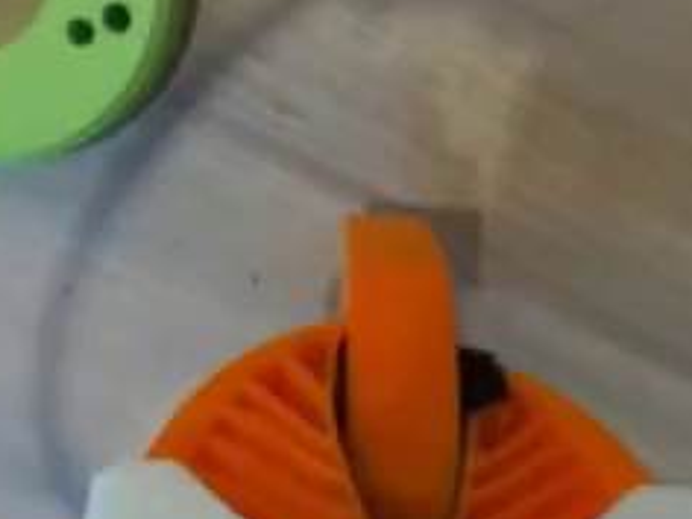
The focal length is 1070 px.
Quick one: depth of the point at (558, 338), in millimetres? 265
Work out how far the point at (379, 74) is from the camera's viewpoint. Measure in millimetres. 253
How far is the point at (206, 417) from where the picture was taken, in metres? 0.171
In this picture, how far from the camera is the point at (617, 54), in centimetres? 24.7
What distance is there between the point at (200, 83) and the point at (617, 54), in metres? 0.097
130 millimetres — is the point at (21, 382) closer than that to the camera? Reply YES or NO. NO
